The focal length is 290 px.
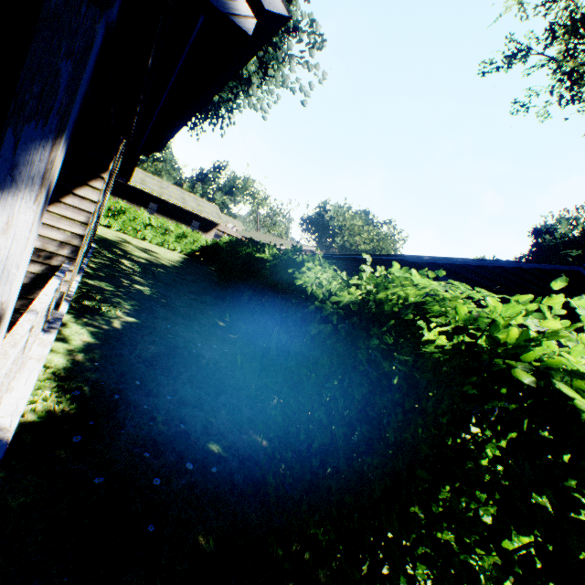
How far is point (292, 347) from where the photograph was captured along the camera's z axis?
423cm

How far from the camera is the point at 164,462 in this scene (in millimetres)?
3453

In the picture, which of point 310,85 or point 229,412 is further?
point 310,85

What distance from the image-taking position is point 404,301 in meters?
2.37

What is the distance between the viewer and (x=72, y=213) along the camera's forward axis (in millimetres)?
5379

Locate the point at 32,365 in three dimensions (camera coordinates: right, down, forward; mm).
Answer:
(-3456, 966, 3887)

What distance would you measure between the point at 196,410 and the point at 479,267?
1058 cm

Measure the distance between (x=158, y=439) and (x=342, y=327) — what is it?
2.84 metres

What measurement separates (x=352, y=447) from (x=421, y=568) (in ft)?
4.97

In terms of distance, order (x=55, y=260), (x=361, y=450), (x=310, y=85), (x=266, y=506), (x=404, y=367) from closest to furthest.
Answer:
(x=404, y=367), (x=361, y=450), (x=266, y=506), (x=55, y=260), (x=310, y=85)

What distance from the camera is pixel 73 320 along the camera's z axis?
19.7 feet

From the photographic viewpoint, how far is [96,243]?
15195 mm

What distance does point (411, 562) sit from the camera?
149cm

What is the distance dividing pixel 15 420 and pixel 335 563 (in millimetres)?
3344

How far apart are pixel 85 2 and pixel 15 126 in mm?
620

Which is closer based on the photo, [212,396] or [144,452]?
[144,452]

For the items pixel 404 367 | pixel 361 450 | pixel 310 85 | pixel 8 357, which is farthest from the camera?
pixel 310 85

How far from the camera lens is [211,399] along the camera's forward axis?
17.0ft

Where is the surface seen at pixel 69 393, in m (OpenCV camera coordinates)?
(-2.98, 1.35, 3.90)

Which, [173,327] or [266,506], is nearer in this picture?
[266,506]

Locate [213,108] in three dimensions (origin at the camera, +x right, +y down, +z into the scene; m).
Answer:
(-3.76, -8.76, 13.91)

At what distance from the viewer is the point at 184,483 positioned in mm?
3279

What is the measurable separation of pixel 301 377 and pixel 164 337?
4.63 metres
